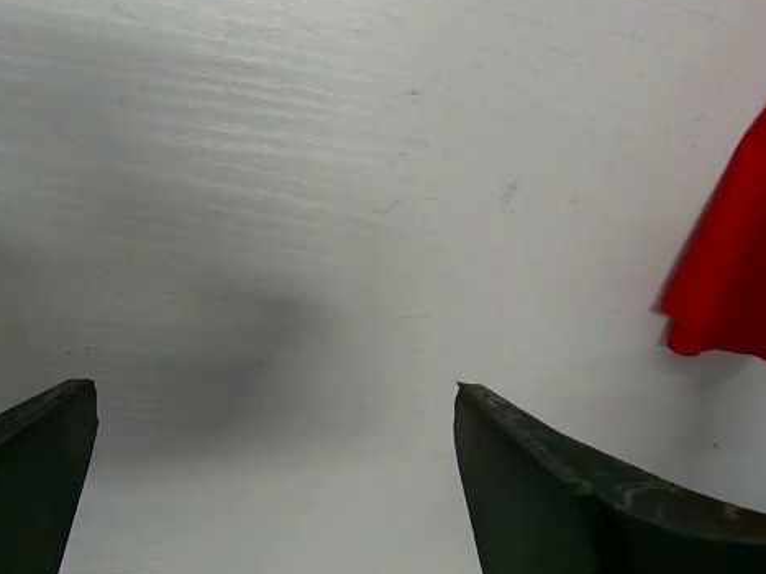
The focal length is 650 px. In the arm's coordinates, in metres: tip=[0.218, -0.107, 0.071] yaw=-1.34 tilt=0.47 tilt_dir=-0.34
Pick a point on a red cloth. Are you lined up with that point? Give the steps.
Red cloth: pixel (750, 292)
Where the gripper would land: (226, 286)
Offset right in the image ~ 0.199 m
Offset up in the image ~ -0.021 m
Image right, in the arm's axes = (cos(yaw), sin(yaw)) = (cos(-1.34), sin(-1.34)) = (0.229, -0.973)
Image up, in the arm's axes = (-sin(yaw), cos(yaw)) = (0.973, 0.229)
Move = offset right * image right + offset up * image up = 0.199 * (0.229, -0.973) + (-0.021) * (0.973, 0.229) = (0.025, -0.198) m
Target = tip + move = (0.218, -0.107) + (0.025, -0.198) = (0.243, -0.305) m
Length of the move = sqrt(0.025**2 + (-0.198)**2) = 0.200 m
Lined up (within 0.02 m)? 0.200 >= 0.02, so no
